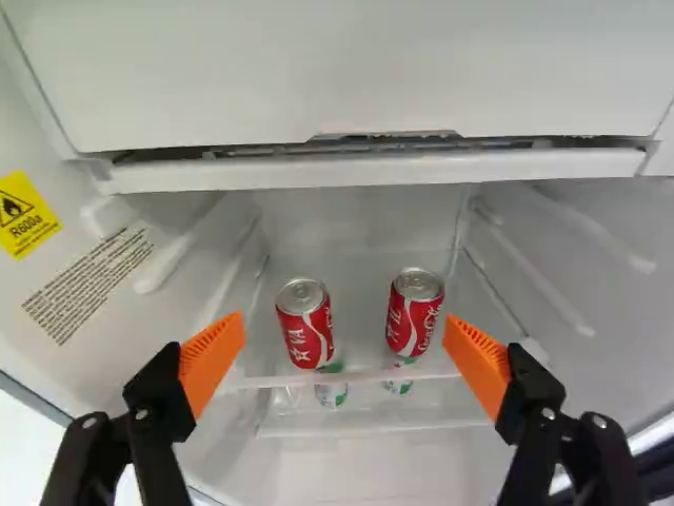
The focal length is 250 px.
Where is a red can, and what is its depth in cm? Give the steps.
Location: (417, 290)
Edge pixels: (389, 306), (436, 318)
Apparent size = √((436 - 389)² + (318 - 306)²) = 49 px
Actual size ≈ 5.1 cm
Distance from the camera = focal length · actual size / apparent size = 250 · 5.1 / 49 = 26.0 cm
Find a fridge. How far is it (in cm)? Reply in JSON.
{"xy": [206, 153], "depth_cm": 14.6}
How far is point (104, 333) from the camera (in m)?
0.151
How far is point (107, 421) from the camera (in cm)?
9.6
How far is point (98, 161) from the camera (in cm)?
13.7
